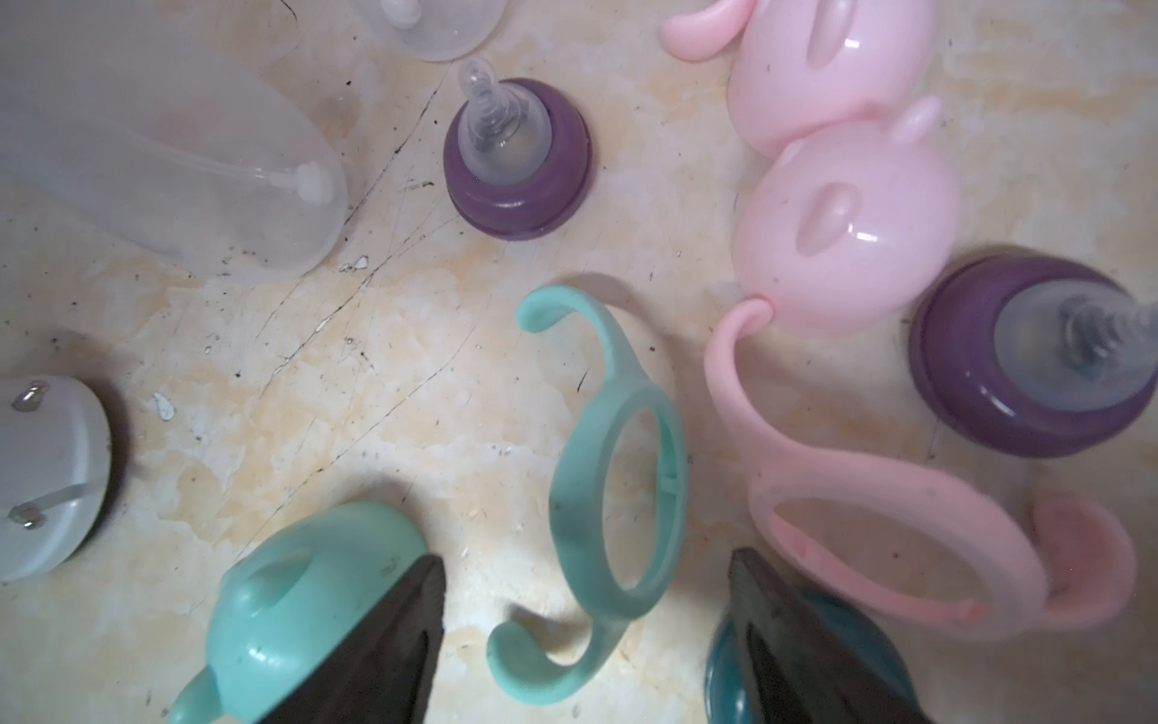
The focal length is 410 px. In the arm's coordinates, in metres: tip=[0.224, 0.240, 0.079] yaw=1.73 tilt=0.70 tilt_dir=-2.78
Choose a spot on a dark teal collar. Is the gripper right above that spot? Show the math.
Dark teal collar: pixel (721, 652)
Going straight down, the gripper lands at: (592, 574)
Error right in the picture ~ 0.038 m
Error up in the picture ~ -0.034 m
Picture right, in the arm's axes = (cos(yaw), sin(yaw)) = (cos(1.73), sin(1.73)) = (-0.159, 0.987)
Picture up, in the arm's axes = (-sin(yaw), cos(yaw)) = (-0.987, -0.159)
Move = error right * picture right + error up * picture up = 0.038 * (-0.159, 0.987) + (-0.034) * (-0.987, -0.159) = (0.028, 0.043) m
Goal = tip + move = (0.224, 0.240) + (0.028, 0.043) = (0.252, 0.283) m
Distance to move = sqrt(0.028**2 + 0.043**2) = 0.051 m
Lined up (within 0.02 m)? 0.051 >= 0.02, so no
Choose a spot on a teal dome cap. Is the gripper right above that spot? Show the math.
Teal dome cap: pixel (300, 602)
Going straight down, the gripper lands at: (592, 574)
Error right in the picture ~ -0.092 m
Error up in the picture ~ -0.015 m
Picture right, in the arm's axes = (cos(yaw), sin(yaw)) = (cos(1.73), sin(1.73)) = (-0.159, 0.987)
Picture up, in the arm's axes = (-sin(yaw), cos(yaw)) = (-0.987, -0.159)
Move = error right * picture right + error up * picture up = -0.092 * (-0.159, 0.987) + (-0.015) * (-0.987, -0.159) = (0.029, -0.088) m
Goal = tip + move = (0.224, 0.240) + (0.029, -0.088) = (0.253, 0.152) m
Distance to move = sqrt(0.029**2 + (-0.088)**2) = 0.093 m
Lined up (within 0.02 m)? 0.093 >= 0.02, so no
